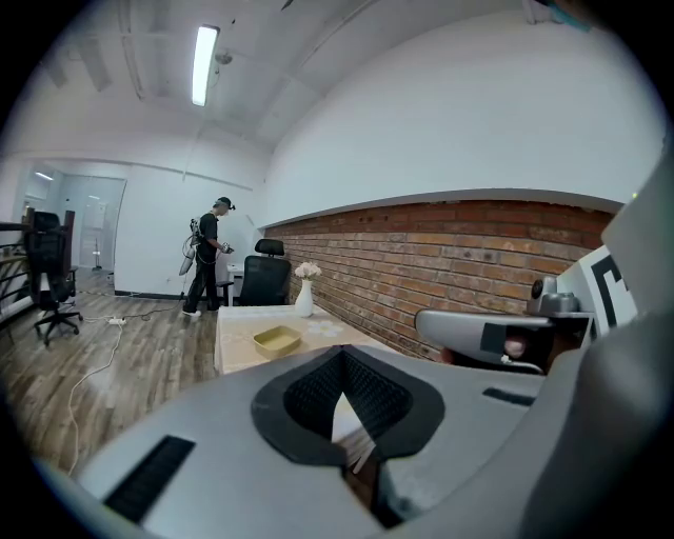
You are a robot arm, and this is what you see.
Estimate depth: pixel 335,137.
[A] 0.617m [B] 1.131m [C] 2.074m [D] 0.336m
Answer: [B]
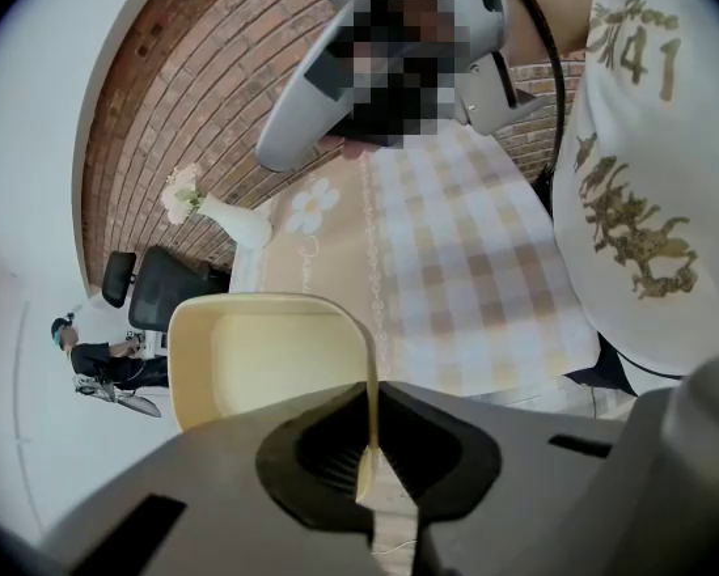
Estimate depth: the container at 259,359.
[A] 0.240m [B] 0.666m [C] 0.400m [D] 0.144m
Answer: [D]
